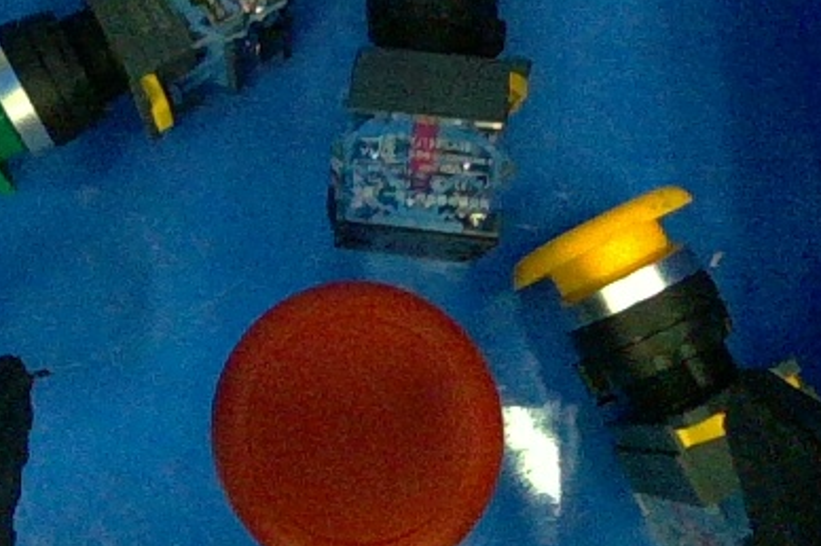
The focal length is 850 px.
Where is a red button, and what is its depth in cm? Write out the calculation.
Position in the image: (354, 428)
Opposite edges: (212, 432), (502, 432)
Size in pixels = 502 − 212 = 290 px
Real size ≈ 3.8 cm
Depth = focal length × real size / size in pixels = 850 × 3.8 / 290 = 11.1 cm
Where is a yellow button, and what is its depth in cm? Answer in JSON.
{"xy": [608, 252], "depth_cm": 16.1}
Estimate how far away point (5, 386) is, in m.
0.093
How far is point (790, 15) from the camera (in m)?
0.208
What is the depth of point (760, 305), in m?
0.188
